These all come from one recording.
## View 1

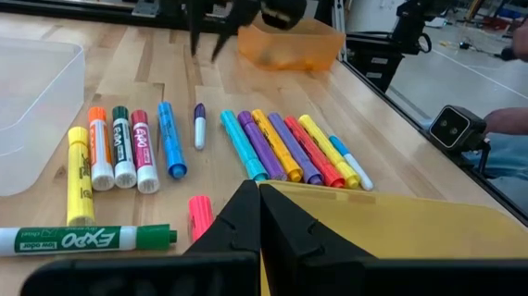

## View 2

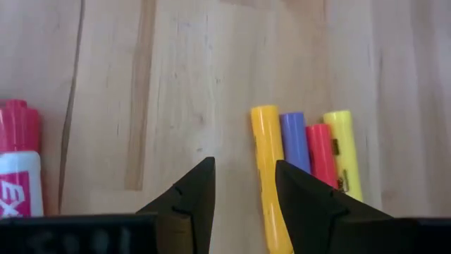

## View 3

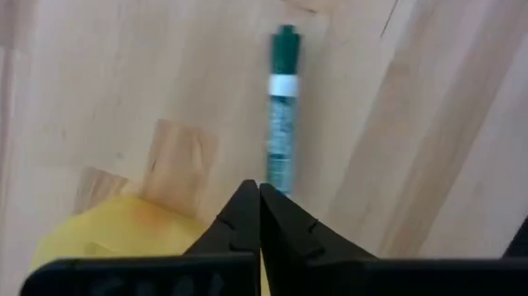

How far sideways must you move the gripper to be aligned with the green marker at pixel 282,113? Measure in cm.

right by 2.0cm

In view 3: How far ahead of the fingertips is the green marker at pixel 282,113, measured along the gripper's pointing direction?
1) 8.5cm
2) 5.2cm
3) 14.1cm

1

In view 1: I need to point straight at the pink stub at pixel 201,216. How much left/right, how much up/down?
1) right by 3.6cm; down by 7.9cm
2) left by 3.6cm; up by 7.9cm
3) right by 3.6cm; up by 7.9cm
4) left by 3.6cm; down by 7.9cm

4

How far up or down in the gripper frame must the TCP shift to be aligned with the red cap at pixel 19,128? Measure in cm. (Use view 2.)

up by 1.6cm

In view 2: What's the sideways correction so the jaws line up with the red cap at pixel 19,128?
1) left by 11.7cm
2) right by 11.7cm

1

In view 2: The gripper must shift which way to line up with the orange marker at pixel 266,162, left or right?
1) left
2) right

2

